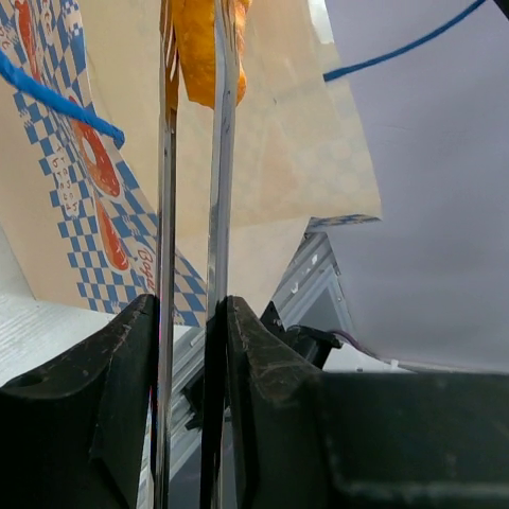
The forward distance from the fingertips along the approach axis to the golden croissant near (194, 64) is 4.0 cm.
